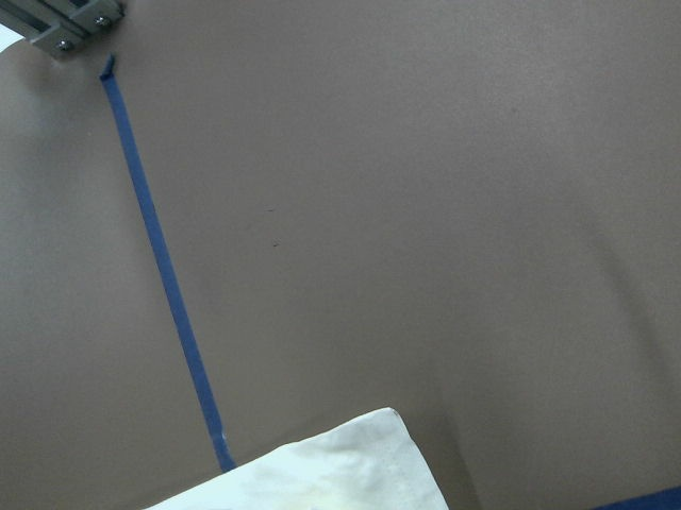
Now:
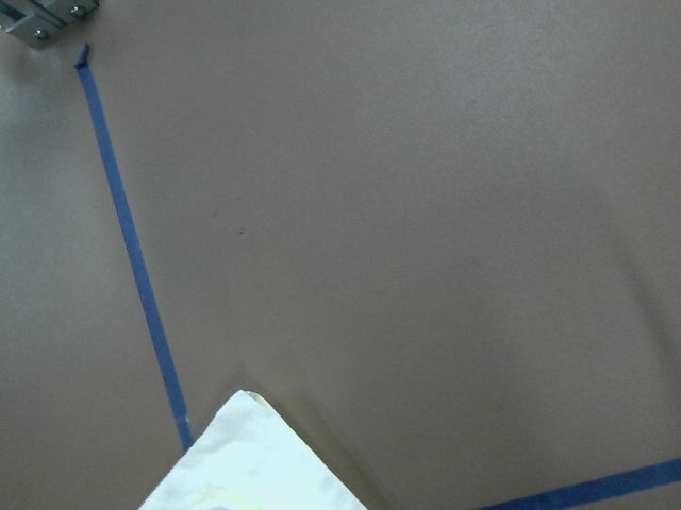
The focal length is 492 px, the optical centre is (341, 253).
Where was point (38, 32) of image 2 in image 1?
[63, 43]
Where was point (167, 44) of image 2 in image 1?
[196, 54]
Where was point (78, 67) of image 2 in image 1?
[103, 78]
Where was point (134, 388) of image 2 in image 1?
[167, 405]
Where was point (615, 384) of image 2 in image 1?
[669, 396]
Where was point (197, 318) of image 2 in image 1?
[232, 333]
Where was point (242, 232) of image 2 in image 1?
[277, 245]
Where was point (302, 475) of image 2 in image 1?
[346, 493]
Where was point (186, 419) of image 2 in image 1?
[223, 436]
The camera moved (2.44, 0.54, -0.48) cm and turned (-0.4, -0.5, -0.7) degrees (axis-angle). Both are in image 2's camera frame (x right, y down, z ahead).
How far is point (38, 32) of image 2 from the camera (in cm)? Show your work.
Same point in image 1: (63, 43)
Lens distortion: small
Corrected for the turn = (63, 43) rotated by (0.4, 0.5, 0.7) degrees = (70, 37)
Parallax in x = 70 − 38 = 32 px
Pixels from centre = 70 − 341 = -271 px
Depth = (focal length × move right − pixels from centre × move ahead) / parallax = (492 × 2.44 − (-271) × (-0.48)) / 32 = (1200.48 − 130.08) / 32 = 1070.4 / 32 = 33.5 cm
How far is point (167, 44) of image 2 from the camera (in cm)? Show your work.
Same point in image 1: (196, 54)
Lens distortion: small
Corrected for the turn = (196, 54) rotated by (0.4, 0.5, 0.7) degrees = (203, 49)
Parallax in x = 203 − 167 = 36 px
Pixels from centre = 203 − 341 = -138 px
Depth = (focal length × move right − pixels from centre × move ahead) / parallax = (492 × 2.44 − (-138) × (-0.48)) / 36 = (1200.48 − 66.24) / 36 = 1134.24 / 36 = 31.5 cm
